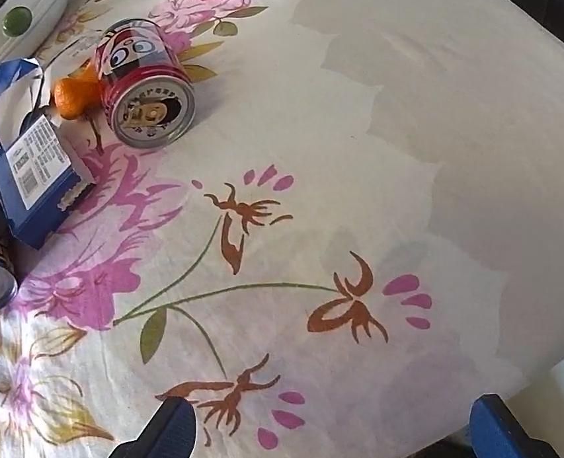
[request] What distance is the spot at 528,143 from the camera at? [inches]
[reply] It's roughly 6.8 inches from the lens.
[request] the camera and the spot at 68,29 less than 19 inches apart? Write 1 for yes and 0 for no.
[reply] 1
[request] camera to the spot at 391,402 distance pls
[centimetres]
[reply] The depth is 13.9 centimetres.
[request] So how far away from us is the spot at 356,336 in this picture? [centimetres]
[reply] I'd estimate 15.4 centimetres.
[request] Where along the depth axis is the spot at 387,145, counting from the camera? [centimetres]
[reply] I'd say 19.1 centimetres.
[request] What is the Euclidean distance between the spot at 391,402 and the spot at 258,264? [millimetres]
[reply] 81 millimetres
